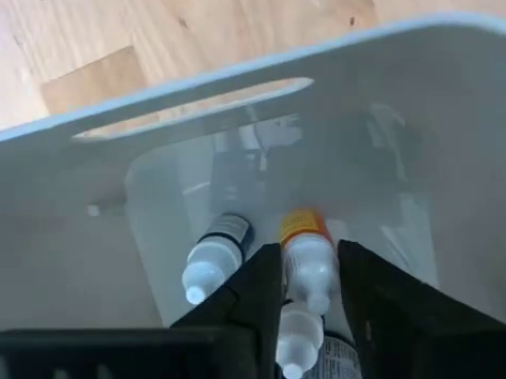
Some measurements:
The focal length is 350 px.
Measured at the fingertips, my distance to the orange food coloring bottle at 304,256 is 0.012 m.
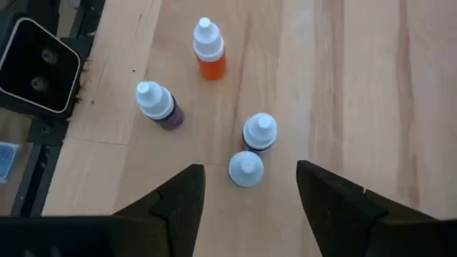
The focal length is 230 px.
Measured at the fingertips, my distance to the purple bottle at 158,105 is 0.057 m.
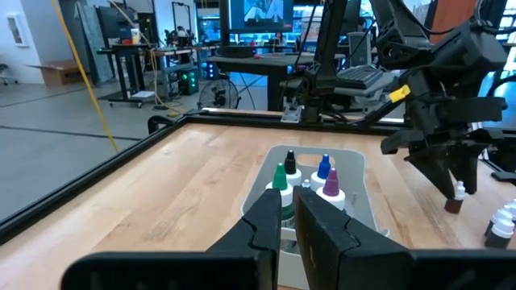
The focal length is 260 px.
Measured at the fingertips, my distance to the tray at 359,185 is 0.292 m.
